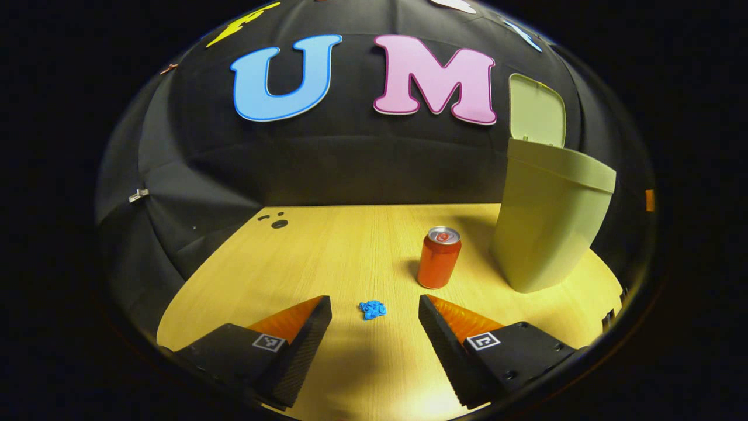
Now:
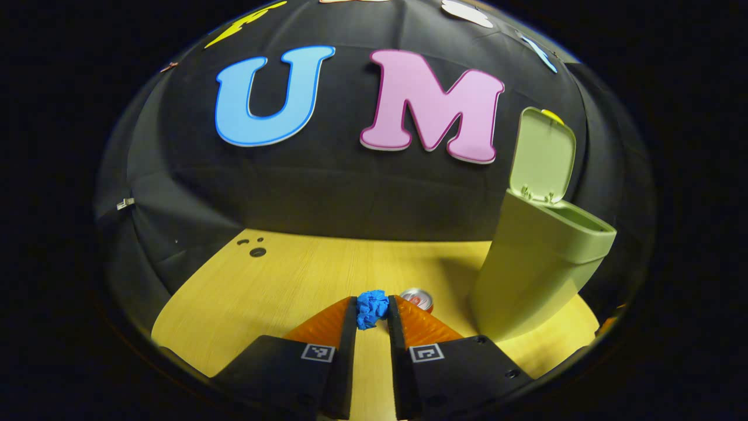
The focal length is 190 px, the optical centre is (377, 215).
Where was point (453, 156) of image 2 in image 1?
[458, 119]
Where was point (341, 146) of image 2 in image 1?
[356, 115]
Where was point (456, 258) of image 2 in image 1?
[471, 216]
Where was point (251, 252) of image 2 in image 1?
[272, 225]
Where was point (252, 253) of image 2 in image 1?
[274, 226]
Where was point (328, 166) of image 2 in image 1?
[345, 133]
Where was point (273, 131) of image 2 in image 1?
[293, 105]
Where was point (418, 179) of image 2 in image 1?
[429, 141]
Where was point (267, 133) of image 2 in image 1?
[287, 108]
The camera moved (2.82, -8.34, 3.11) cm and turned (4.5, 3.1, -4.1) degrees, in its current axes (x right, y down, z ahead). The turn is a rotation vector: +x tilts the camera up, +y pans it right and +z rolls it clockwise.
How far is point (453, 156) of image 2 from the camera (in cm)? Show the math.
In image 1: (458, 119)
Lens distortion: too large to triangulate
Depth ≈ 43.3 cm
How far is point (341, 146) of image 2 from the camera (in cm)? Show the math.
In image 1: (356, 115)
Lens distortion: too large to triangulate
Depth ≈ 41.8 cm
